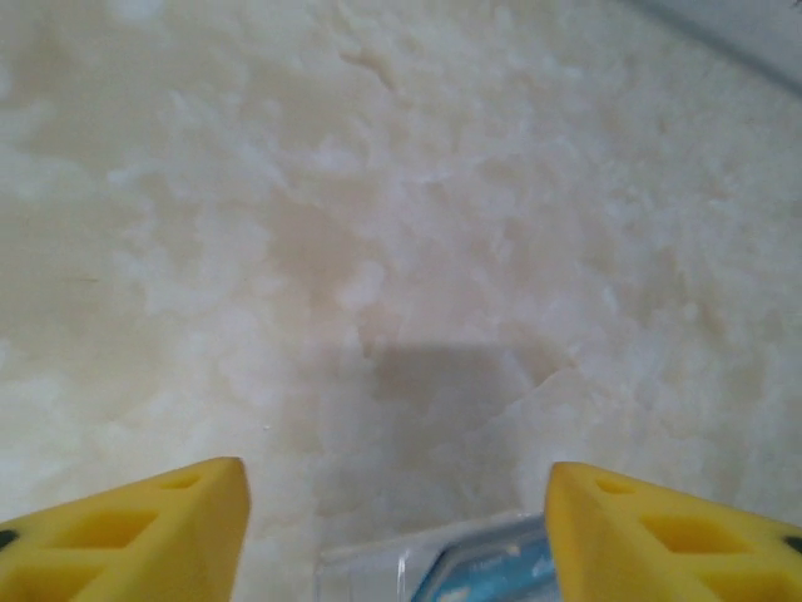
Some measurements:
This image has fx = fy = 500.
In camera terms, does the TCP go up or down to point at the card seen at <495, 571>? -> down
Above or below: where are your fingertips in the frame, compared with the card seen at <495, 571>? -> above
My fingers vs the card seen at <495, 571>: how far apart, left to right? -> right: 1.2 in
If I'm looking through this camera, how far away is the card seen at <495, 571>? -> 5.9 in
